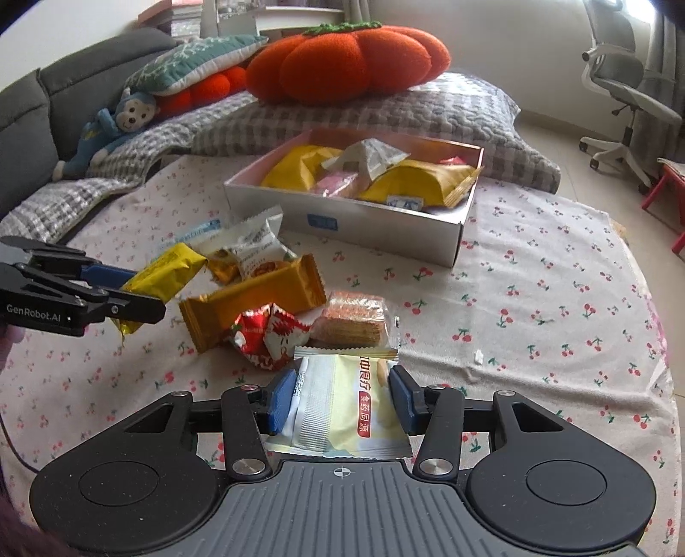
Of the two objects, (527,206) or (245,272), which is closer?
(245,272)

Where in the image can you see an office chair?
[620,86]

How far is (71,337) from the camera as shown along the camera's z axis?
9.68 inches

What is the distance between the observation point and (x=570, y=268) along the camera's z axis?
0.253 meters

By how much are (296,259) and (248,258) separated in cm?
3.7

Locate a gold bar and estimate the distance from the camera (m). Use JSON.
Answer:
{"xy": [253, 302], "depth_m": 0.225}

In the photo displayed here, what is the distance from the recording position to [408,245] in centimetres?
27.0

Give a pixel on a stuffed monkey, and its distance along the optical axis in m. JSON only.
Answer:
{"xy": [115, 128], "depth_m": 0.566}

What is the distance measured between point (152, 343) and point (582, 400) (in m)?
0.335

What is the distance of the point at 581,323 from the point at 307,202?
0.266m

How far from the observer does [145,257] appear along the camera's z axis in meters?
0.331

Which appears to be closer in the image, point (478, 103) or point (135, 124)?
point (478, 103)

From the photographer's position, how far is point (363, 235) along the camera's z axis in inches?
11.18

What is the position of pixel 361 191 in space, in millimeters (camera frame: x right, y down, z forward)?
(20, -116, 342)

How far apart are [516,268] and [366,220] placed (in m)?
0.143

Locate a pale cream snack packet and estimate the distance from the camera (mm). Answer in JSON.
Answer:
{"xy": [342, 403], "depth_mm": 123}

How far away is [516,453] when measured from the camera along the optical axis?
0.056m

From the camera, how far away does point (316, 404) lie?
0.397 ft

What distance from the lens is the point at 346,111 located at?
17.46 inches

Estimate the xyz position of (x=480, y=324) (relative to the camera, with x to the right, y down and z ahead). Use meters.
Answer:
(0.102, 0.021, 0.220)

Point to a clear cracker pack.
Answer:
(351, 319)

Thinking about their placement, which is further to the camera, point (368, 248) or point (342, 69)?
point (342, 69)

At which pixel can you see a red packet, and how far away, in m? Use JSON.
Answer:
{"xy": [268, 336], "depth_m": 0.197}
